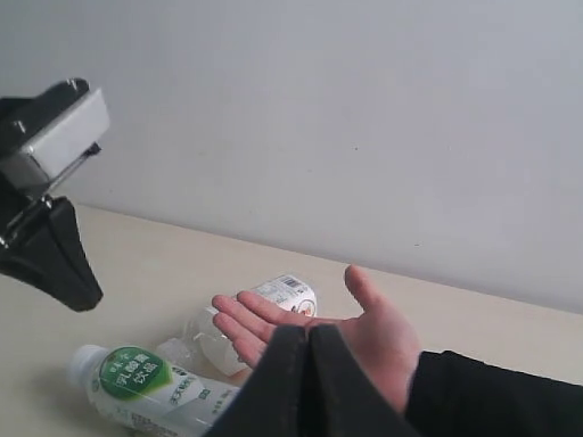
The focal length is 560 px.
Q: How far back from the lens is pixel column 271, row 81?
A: ~711mm.
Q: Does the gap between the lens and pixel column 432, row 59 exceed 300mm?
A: Yes.
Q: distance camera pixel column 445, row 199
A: ~699mm.
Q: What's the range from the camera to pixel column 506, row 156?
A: ~649mm.
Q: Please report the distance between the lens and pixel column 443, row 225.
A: ~717mm.
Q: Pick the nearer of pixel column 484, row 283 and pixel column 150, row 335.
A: Pixel column 150, row 335.
